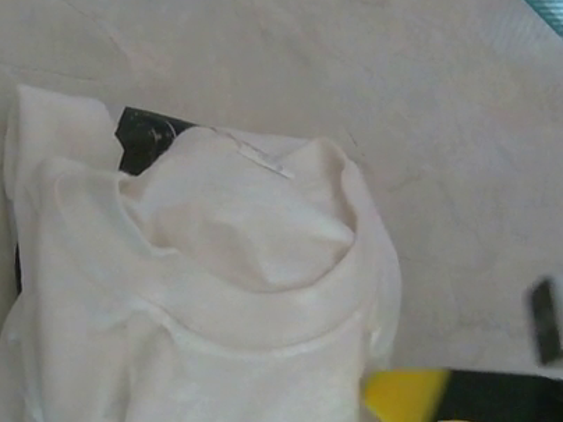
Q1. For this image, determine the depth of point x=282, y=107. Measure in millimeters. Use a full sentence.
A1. The z-distance from the camera to point x=282, y=107 is 331 mm.

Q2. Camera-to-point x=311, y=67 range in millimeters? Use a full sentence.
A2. Point x=311, y=67 sits 355 mm from the camera.

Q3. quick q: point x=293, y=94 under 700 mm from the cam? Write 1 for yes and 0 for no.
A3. 1

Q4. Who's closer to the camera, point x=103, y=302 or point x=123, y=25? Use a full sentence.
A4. Comparing how far point x=103, y=302 and point x=123, y=25 are from the camera, the nearer is point x=103, y=302.

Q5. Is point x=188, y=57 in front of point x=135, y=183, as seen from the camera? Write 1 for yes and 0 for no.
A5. 0

